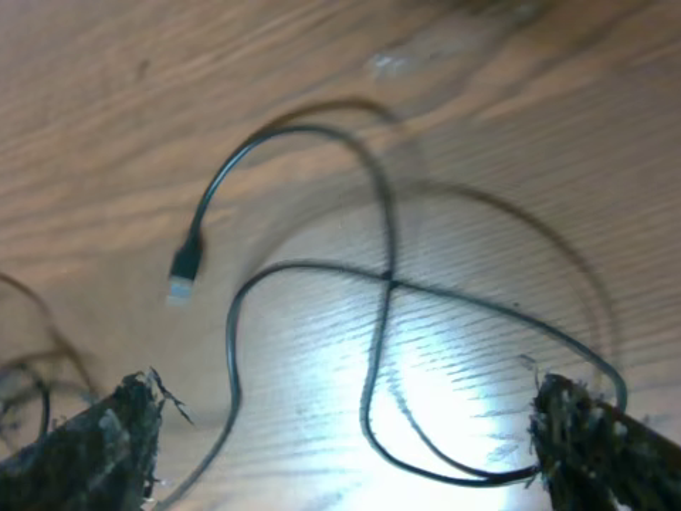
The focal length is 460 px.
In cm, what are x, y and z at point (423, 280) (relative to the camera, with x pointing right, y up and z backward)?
(4.6, -1.4, -25.8)

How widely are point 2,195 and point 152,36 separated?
15.0 centimetres

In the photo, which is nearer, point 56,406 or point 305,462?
point 305,462

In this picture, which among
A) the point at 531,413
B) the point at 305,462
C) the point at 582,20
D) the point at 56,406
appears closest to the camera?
the point at 582,20

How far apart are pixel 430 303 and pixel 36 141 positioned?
0.263 metres

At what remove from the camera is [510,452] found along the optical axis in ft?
0.883

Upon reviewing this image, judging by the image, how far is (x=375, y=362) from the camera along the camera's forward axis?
0.897 feet

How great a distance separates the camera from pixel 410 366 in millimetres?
270

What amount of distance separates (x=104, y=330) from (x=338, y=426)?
0.167 m

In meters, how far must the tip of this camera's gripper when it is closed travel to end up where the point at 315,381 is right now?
0.194

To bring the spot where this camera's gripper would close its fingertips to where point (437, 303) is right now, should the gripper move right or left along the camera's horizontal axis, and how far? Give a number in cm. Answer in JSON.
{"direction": "right", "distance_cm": 5.6}

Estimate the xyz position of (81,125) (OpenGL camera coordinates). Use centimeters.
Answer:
(-15.8, 7.9, -27.7)

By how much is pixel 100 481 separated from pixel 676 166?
0.264 metres

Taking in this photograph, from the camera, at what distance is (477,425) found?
0.270 m

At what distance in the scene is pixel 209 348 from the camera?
29.3 centimetres

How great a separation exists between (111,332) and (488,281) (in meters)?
0.242

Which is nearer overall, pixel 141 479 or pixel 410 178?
pixel 141 479

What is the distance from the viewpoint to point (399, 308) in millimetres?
264

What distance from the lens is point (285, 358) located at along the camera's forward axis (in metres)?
0.284

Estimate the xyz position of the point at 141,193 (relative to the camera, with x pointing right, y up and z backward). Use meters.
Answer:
(-0.122, 0.038, -0.279)

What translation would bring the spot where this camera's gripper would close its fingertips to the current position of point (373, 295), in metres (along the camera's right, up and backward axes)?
(0.020, 0.011, -0.170)

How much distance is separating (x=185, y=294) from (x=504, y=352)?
19.3 cm

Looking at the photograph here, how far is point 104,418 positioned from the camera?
7.4 centimetres

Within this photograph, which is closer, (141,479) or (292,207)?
(141,479)

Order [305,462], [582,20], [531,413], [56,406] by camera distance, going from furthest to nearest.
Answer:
[56,406]
[305,462]
[531,413]
[582,20]

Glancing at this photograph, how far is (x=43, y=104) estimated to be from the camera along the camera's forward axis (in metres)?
0.279

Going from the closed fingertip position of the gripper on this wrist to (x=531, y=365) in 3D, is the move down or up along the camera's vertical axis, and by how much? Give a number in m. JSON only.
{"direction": "down", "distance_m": 0.027}
